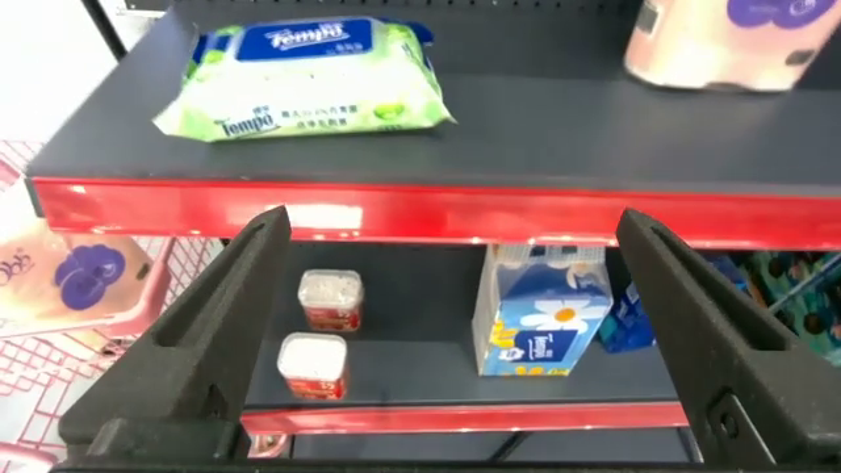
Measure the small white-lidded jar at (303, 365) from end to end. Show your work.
Actual size ≈ 8.6 cm
Edges: (277, 365), (344, 365)
Size in pixels = 344 − 277 = 67 px
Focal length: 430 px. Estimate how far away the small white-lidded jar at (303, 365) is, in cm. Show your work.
Depth = focal length × actual size ÷ size in pixels = 430 × 8.6 ÷ 67 = 55.2 cm
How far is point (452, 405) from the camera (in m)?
0.617
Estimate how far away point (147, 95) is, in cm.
35.9
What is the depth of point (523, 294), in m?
0.502
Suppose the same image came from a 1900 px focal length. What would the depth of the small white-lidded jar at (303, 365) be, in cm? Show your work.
Depth = focal length × actual size ÷ size in pixels = 1900 × 8.6 ÷ 67 = 243.9 cm
